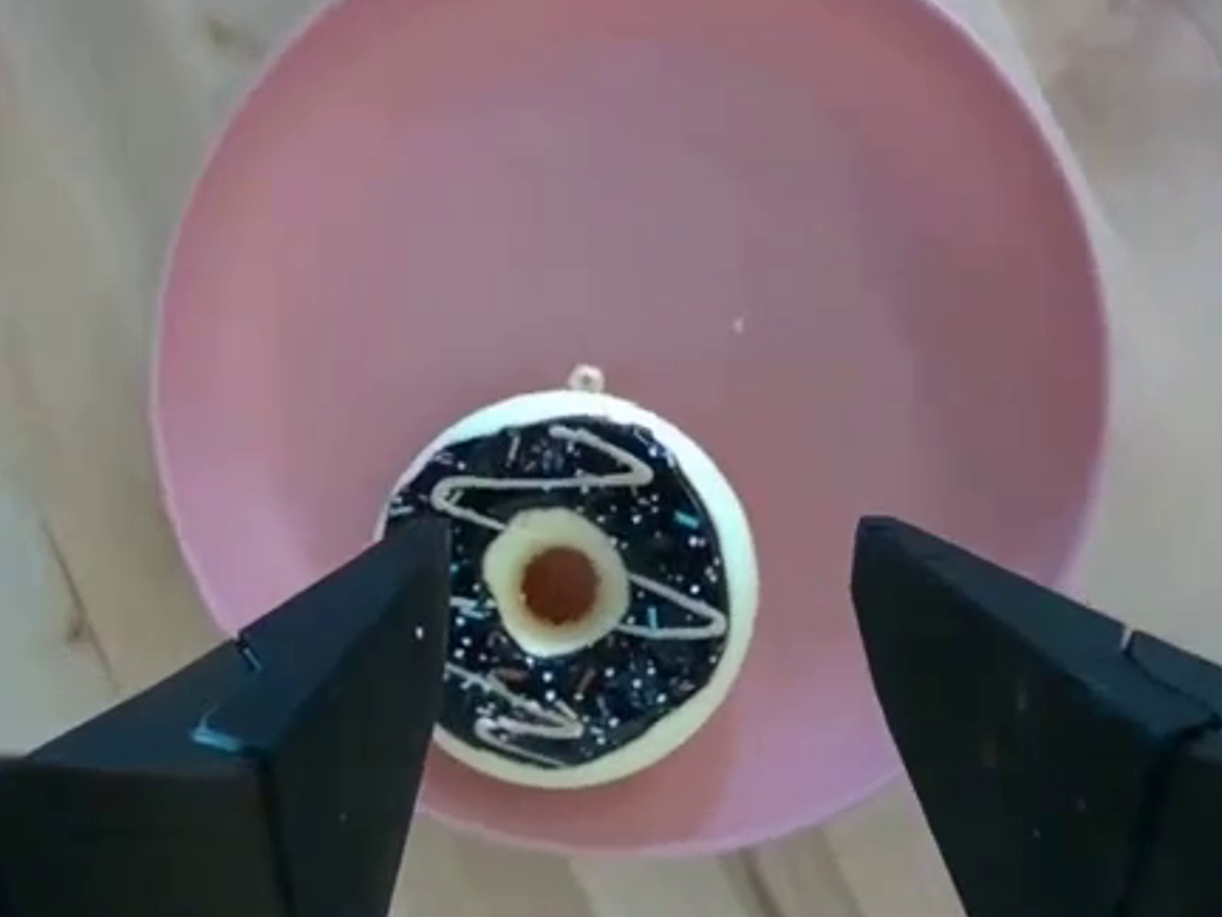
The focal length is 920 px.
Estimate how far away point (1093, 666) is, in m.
0.069
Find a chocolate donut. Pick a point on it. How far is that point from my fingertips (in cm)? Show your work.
Where the fingertips would meet: pixel (671, 574), depth: about 10.9 cm
Chocolate donut: pixel (567, 587), depth: about 19.5 cm
Ahead = object depth - fingertip depth = 19.5 - 10.9 = 8.6 cm
Right of the fingertips: about -1.4 cm
Down from the fingertips: about 1.7 cm
Distance = sqrt(ahead^2 + right^2 + down^2) = sqrt(8.6^2 + (-1.4)^2 + 1.7^2) = 8.9 cm
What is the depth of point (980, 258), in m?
0.192
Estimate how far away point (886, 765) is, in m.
0.187
